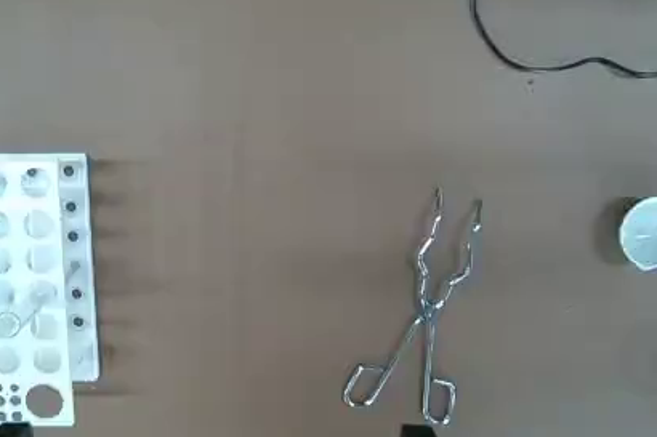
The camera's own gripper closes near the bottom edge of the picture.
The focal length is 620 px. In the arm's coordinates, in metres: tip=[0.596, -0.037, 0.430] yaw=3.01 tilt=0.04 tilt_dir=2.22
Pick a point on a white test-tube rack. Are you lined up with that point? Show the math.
White test-tube rack: pixel (32, 287)
Spot straight below the gripper: (239, 213)
Error right in the image ~ -0.164 m
Error up in the image ~ -0.045 m
Image right, in the arm's axes = (cos(yaw), sin(yaw)) = (cos(3.01), sin(3.01)) = (-0.991, 0.131)
Image up, in the arm's axes = (-sin(yaw), cos(yaw)) = (-0.131, -0.991)
Move = error right * image right + error up * image up = -0.164 * (-0.991, 0.131) + (-0.045) * (-0.131, -0.991) = (0.168, 0.023) m
New position = tip + move = (0.596, -0.037) + (0.168, 0.023) = (0.764, -0.014) m
Length of the move = sqrt(0.168**2 + 0.023**2) = 0.170 m
Lined up (within 0.02 m)? 0.170 >= 0.02, so no
